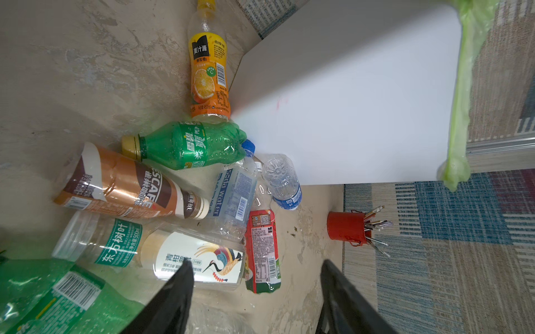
- Let's figure out how wide the green bottle located at <182, 145> is. Give it in inches. Leave out the unit.
= 2.2
